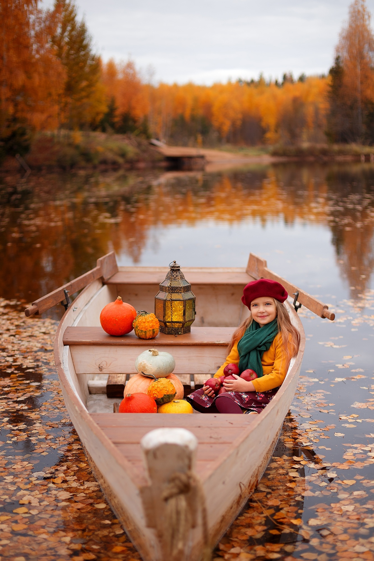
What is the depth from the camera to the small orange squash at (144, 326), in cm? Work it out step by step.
Opposite edges: (145, 310), (145, 339)
Real size across the line of sight ≈ 22.0 cm
Size in the image = 339 − 310 = 29 px
Focal length ≈ 510 px
Depth = focal length × real size ÷ size in the image = 510 × 22.0 ÷ 29 = 386.9 cm
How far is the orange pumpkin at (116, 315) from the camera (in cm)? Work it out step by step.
Opposite edges: (118, 296), (118, 335)
Real size across the line of sight ≈ 31.1 cm
Size in the image = 335 − 296 = 39 px
Depth = focal length × real size ÷ size in the image = 510 × 31.1 ÷ 39 = 406.7 cm
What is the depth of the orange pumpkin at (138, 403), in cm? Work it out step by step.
Opposite edges: (119, 405), (156, 405)
Real size across the line of sight ≈ 24.0 cm
Size in the image = 156 − 119 = 37 px
Depth = focal length × real size ÷ size in the image = 510 × 24.0 ÷ 37 = 330.8 cm
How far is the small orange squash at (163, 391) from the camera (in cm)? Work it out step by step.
Opposite edges: (153, 381), (170, 401)
Real size across the line of sight ≈ 18.0 cm
Size in the image = √((170 − 153)² + (401 − 381)²) = 26 px
Depth = focal length × real size ÷ size in the image = 510 × 18.0 ÷ 26 = 353.1 cm
